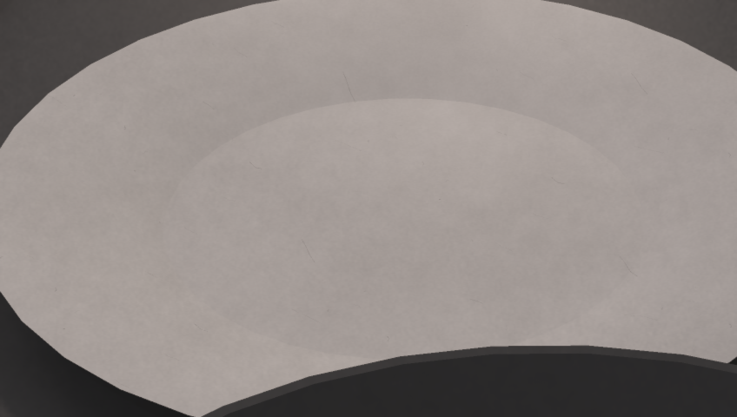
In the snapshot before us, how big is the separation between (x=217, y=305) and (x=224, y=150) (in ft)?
0.251

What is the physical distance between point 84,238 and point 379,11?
0.466 ft

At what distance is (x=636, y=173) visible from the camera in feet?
2.222

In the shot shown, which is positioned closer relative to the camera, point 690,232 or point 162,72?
point 690,232

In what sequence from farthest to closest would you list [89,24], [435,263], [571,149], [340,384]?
[89,24] → [571,149] → [435,263] → [340,384]

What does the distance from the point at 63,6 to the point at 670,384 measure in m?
0.308

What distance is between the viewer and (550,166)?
683 mm

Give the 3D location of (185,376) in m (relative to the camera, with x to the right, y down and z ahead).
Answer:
(-0.044, 0.040, 0.588)

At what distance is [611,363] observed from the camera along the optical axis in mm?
538

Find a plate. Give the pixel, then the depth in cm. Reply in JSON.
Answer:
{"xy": [373, 195], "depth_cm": 67.2}

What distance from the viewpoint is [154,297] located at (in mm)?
625

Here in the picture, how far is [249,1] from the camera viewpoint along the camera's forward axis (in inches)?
30.64

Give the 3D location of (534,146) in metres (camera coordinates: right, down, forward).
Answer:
(0.047, -0.018, 0.692)

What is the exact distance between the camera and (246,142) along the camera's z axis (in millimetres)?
697

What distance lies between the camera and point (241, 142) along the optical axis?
0.697 metres

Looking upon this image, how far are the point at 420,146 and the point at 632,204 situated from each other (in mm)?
65

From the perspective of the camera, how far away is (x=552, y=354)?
539 millimetres

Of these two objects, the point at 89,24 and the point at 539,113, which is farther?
the point at 89,24
